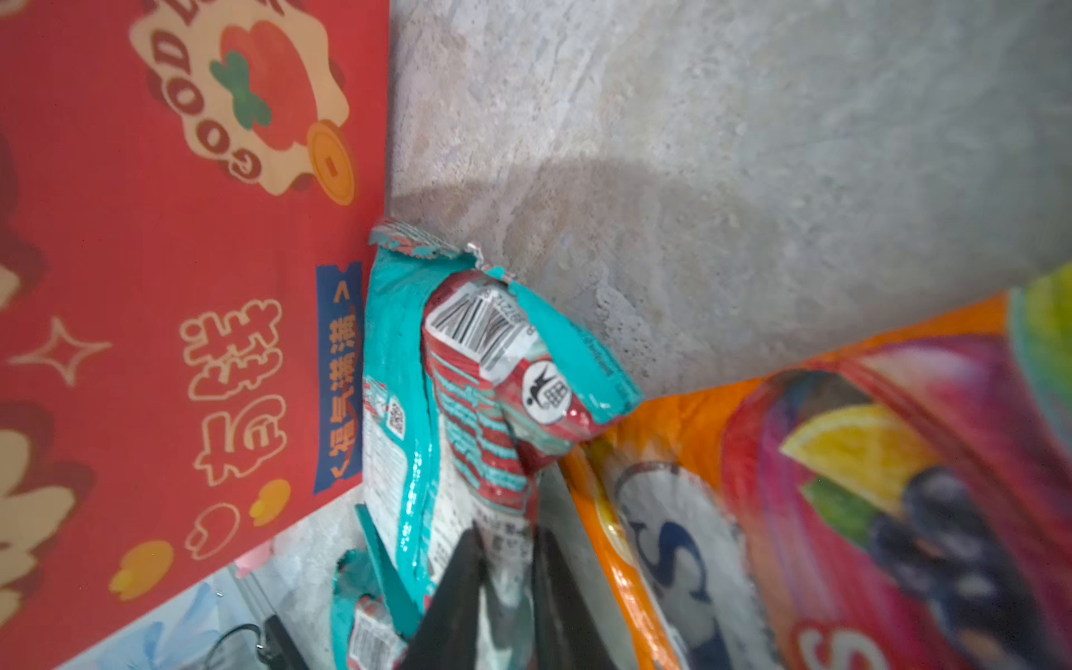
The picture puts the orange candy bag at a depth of 59 mm.
